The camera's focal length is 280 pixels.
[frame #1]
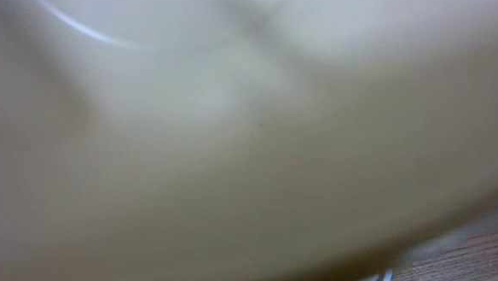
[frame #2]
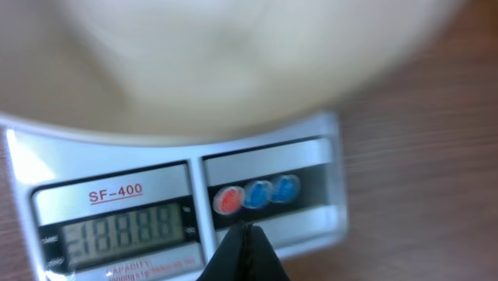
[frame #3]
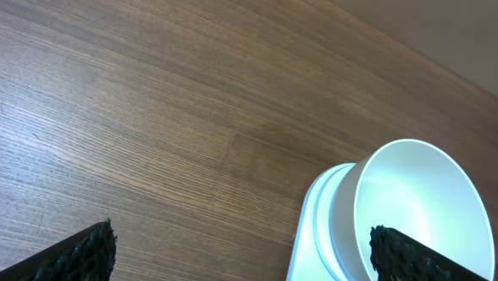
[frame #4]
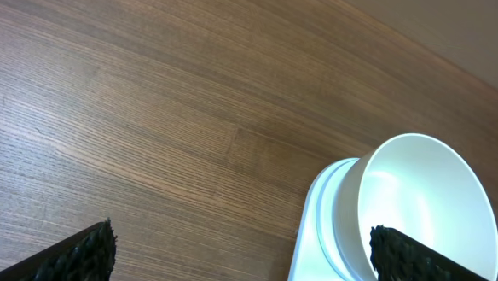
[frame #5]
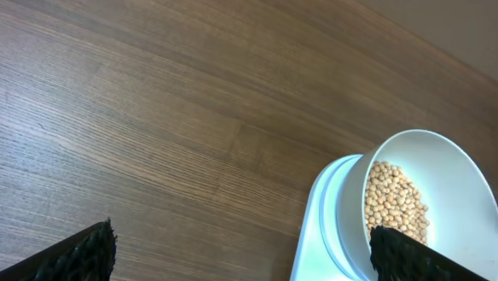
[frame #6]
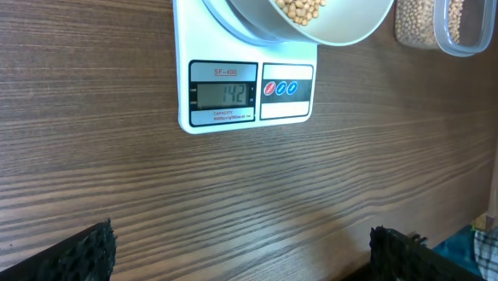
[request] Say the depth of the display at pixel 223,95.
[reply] Approximately 24.5 cm.
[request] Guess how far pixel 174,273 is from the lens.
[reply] It's about 26.2 cm away.
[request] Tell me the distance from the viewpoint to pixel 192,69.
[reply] I'd estimate 22.3 cm.
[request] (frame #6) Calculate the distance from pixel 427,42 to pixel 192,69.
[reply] Best guess: 34.0 cm.
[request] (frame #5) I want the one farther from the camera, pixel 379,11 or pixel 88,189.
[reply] Pixel 379,11 is more distant.
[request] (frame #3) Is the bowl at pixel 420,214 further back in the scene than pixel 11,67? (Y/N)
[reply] Y
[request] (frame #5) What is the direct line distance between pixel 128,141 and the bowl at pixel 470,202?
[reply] Just about 36.5 cm.
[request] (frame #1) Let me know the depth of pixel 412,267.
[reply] Maybe 13.5 cm.
